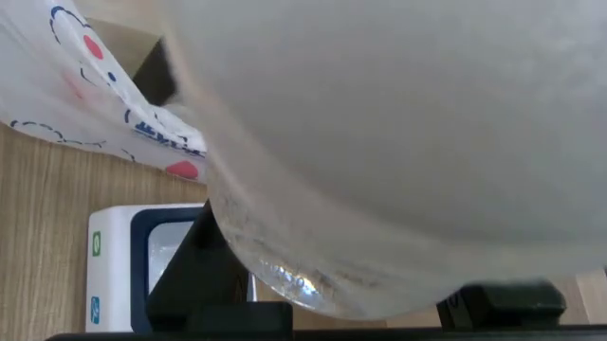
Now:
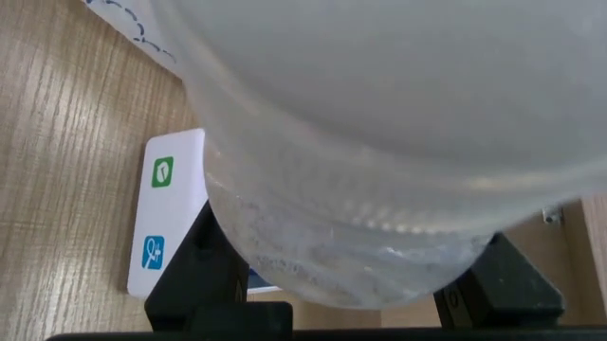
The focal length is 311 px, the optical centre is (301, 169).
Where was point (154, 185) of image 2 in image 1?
[92, 254]
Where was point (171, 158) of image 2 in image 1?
[100, 232]
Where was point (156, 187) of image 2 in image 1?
[94, 256]
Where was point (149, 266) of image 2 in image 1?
[93, 321]
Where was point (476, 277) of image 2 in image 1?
on the gripper
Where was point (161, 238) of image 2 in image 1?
[98, 299]
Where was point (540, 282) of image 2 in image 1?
on the gripper
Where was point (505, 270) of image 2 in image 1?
on the gripper
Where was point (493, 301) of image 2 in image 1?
on the gripper
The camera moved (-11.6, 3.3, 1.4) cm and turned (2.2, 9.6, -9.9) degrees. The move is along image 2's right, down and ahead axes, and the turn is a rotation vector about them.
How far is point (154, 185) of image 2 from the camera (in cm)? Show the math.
Same point in image 1: (92, 254)
Lens distortion: small
With the camera's turn undone = (92, 254) rotated by (-2.2, -9.6, 9.9) degrees = (-12, 232)
Shift in x = -12 − 154 = -166 px
Pixels from centre = -12 − 301 = -313 px
Depth = (focal length × move right − pixels from centre × move ahead) ÷ shift = (311 × (-11.6) − (-313) × 1.4) ÷ (-166) = (-3607.6 − (-438.2)) ÷ (-166) = -3169.4 ÷ (-166) = 19.1 cm
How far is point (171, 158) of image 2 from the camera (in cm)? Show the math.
Same point in image 1: (100, 232)
Lens distortion: small
With the camera's turn undone = (100, 232) rotated by (-2.2, -9.6, 9.9) degrees = (4, 208)
Shift in x = 4 − 171 = -167 px
Pixels from centre = 4 − 301 = -297 px
Depth = (focal length × move right − pixels from centre × move ahead) ÷ shift = (311 × (-11.6) − (-297) × 1.4) ÷ (-167) = (-3607.6 − (-415.8)) ÷ (-167) = -3191.8 ÷ (-167) = 19.1 cm
